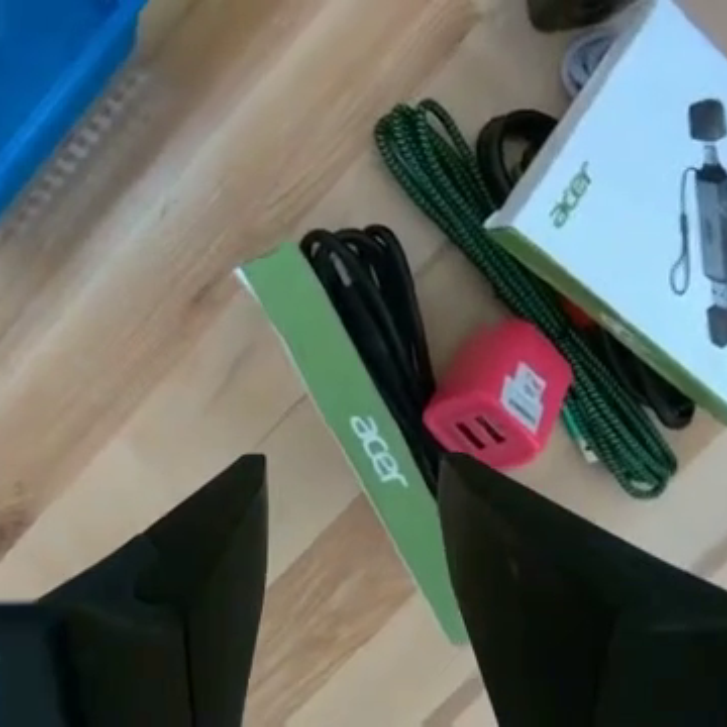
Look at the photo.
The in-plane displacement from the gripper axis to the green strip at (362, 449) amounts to 0.5cm right and 2.0cm down.
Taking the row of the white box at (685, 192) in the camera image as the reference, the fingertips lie below it.
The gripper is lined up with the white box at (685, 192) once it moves 10.8cm right and 3.8cm up.
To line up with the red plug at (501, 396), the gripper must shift right.
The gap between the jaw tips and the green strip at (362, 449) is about 5.7cm.
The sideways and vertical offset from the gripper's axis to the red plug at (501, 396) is 5.2cm right and 2.3cm down.
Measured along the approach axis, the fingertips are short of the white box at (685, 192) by 11.1cm.
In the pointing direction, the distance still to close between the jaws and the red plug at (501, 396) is 9.3cm.
